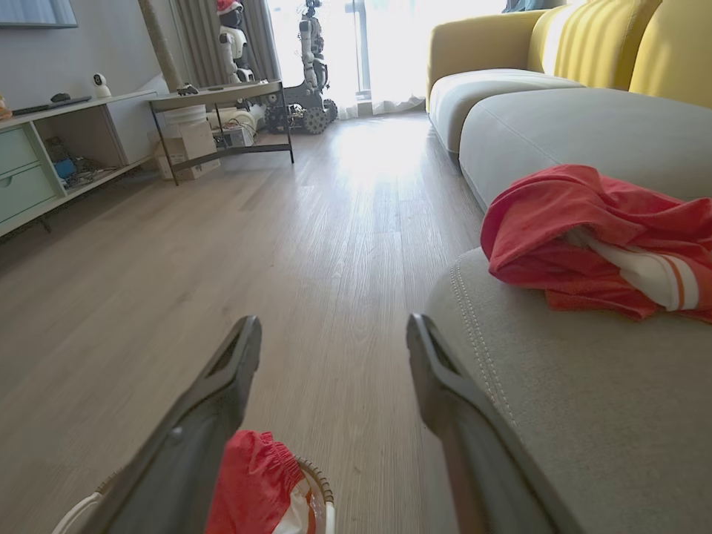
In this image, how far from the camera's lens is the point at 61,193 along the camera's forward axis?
1610mm

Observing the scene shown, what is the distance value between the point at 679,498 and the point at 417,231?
1171mm

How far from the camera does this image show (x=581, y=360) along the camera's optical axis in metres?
0.279

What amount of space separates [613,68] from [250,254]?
1636mm

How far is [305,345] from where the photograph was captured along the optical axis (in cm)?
86.2

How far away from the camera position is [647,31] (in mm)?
1360

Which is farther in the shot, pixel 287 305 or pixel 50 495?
pixel 287 305

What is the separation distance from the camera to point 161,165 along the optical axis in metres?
2.299

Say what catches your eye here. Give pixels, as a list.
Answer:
- bright window (390, 44)

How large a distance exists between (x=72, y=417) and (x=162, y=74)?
10.099 feet

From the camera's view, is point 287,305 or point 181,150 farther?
point 181,150

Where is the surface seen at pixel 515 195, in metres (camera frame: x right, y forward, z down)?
(0.132, 0.319, -0.060)

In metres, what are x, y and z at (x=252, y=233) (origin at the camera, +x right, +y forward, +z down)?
(-0.421, 1.478, -0.135)

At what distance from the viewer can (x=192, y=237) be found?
1.500m

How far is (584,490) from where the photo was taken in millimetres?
213

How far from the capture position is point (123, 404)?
74.6 cm

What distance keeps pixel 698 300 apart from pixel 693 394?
2.60 inches

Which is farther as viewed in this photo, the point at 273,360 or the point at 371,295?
the point at 371,295
